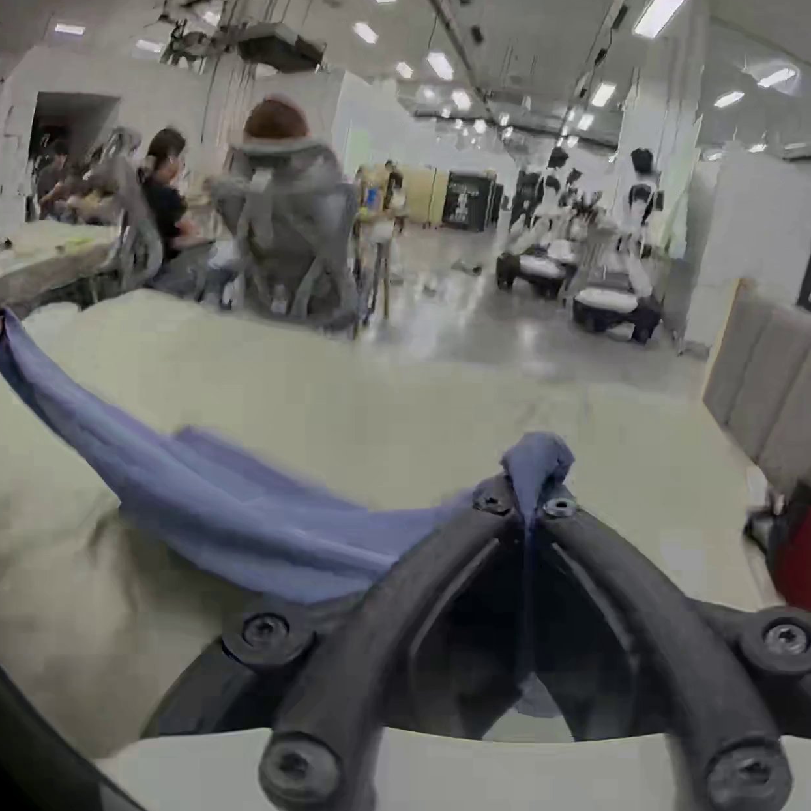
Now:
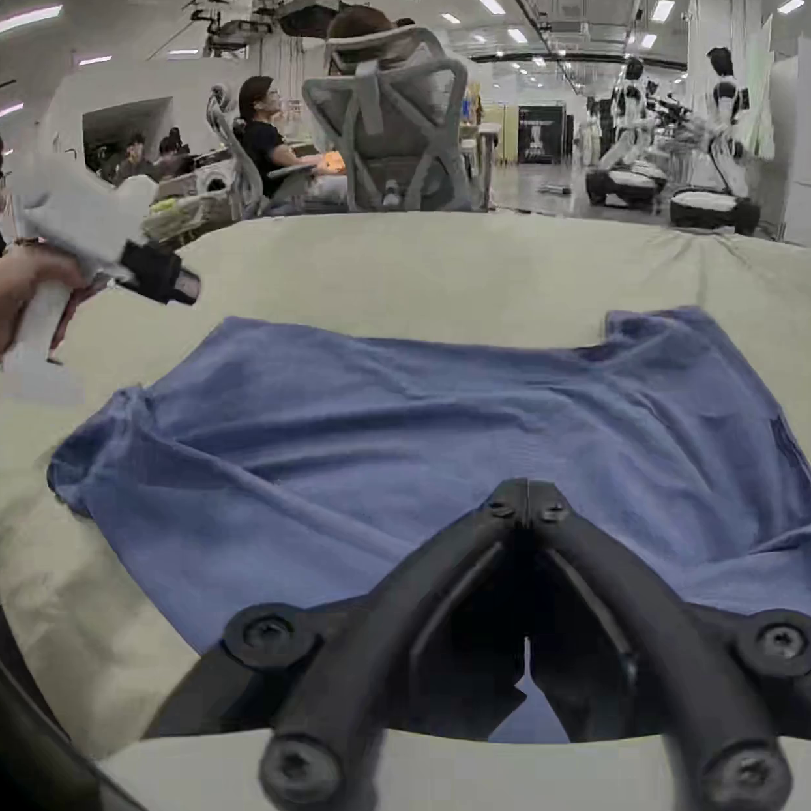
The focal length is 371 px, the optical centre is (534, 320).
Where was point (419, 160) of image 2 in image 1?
[308, 269]
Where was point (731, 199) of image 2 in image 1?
[633, 299]
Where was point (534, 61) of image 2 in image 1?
[476, 125]
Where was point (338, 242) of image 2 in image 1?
[212, 367]
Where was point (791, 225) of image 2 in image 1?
[691, 326]
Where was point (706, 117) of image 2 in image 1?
[617, 219]
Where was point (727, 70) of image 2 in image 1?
[647, 170]
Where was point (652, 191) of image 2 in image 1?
[560, 280]
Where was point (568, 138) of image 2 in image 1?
[495, 206]
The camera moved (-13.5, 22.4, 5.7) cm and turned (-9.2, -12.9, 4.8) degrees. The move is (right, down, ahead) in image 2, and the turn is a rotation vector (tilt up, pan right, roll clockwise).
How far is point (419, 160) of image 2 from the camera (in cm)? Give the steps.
Match in image 1: (308, 269)
Lens distortion: too large to triangulate
Depth: about 108.8 cm
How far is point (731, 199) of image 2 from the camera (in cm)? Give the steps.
Match in image 1: (633, 299)
Lens distortion: too large to triangulate
Depth: about 250.2 cm
